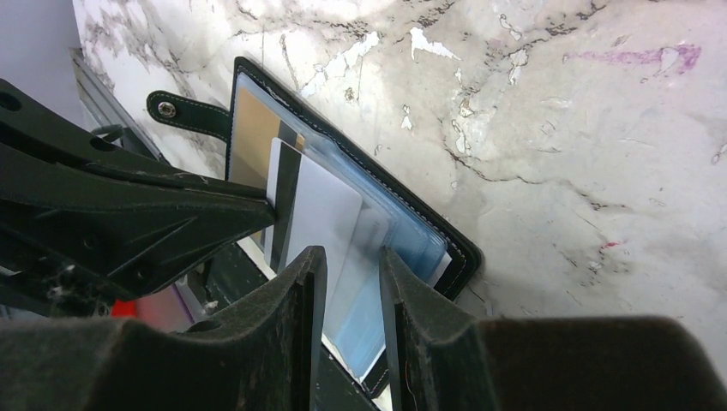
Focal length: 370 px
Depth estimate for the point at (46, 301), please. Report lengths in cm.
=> That's 16 cm.
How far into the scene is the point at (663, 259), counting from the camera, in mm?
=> 90 mm, roughly.
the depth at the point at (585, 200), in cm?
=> It's 10 cm away.
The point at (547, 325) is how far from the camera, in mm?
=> Its depth is about 33 mm.
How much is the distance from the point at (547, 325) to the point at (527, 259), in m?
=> It's about 0.09 m.
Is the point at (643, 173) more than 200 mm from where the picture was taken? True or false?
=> False
